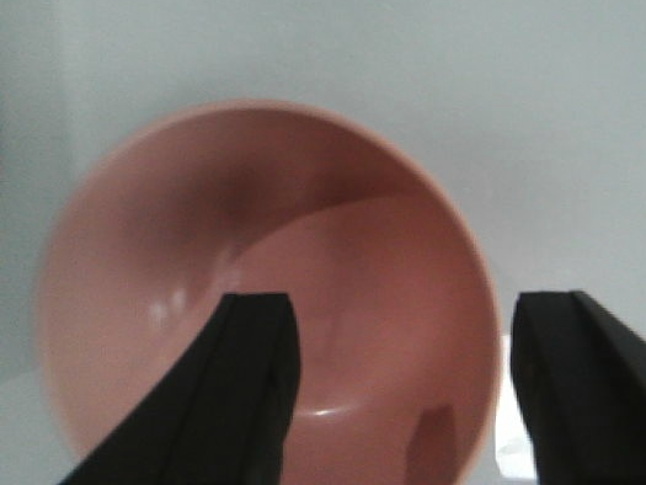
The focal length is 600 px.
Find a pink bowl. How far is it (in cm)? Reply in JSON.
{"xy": [241, 196], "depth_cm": 21.4}
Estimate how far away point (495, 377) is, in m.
0.17
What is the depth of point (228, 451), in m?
0.08
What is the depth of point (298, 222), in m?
0.23
